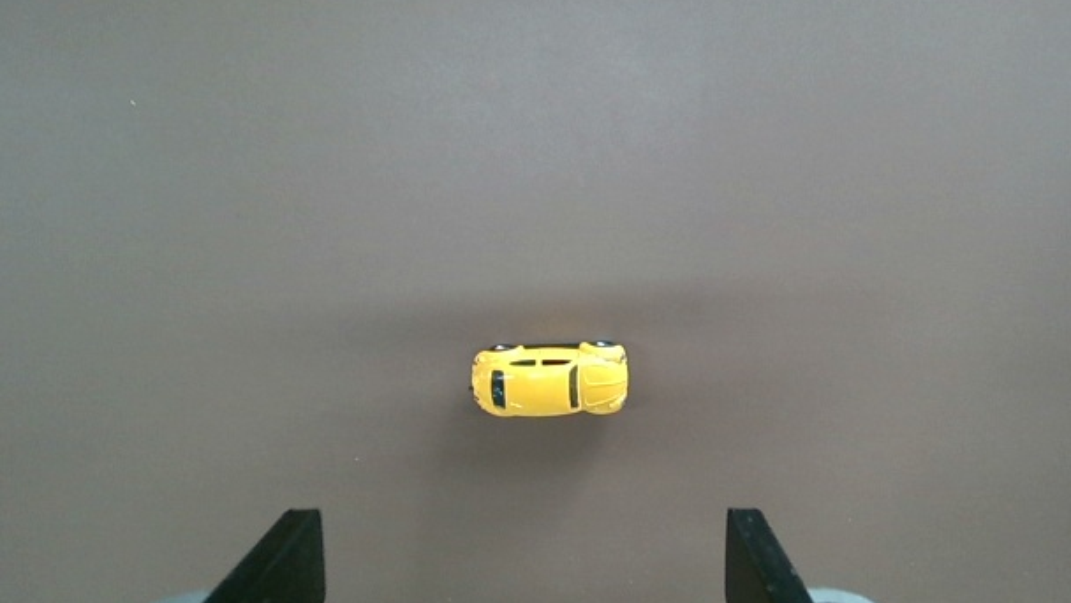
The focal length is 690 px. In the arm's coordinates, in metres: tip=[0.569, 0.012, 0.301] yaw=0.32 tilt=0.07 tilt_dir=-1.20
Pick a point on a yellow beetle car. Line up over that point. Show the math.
Yellow beetle car: pixel (550, 379)
Spot straight below the gripper: (552, 286)
Error right in the image ≈ -0.002 m
Error up in the image ≈ -0.052 m
Image right, in the arm's axes = (cos(yaw), sin(yaw)) = (cos(0.32), sin(0.32)) = (0.949, 0.315)
Image up, in the arm's axes = (-sin(yaw), cos(yaw)) = (-0.315, 0.949)
Move = error right · image right + error up · image up = -0.002 · (0.949, 0.315) + (-0.052) · (-0.315, 0.949) = (0.014, -0.050) m
Target = tip + move = (0.569, 0.012) + (0.014, -0.050) = (0.583, -0.038) m
Distance to move = √(0.014² + (-0.050)²) = 0.052 m
Lined up to begin with (within 0.02 m)? 0.052 ≥ 0.02, so no
